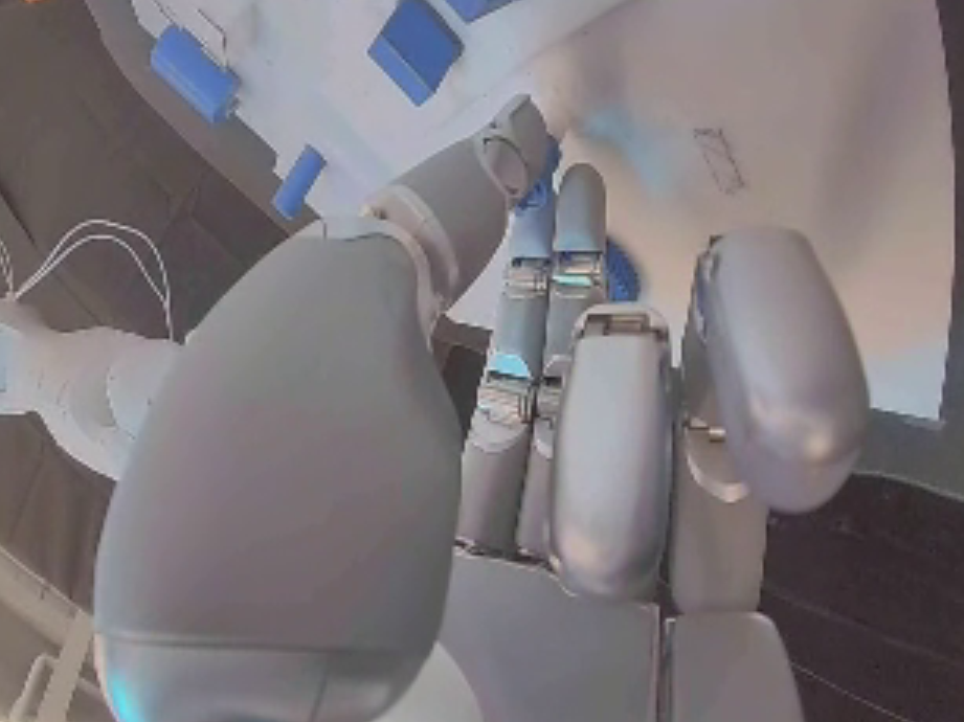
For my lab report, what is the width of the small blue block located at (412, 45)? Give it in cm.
2.2
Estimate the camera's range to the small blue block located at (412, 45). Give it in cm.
11.4
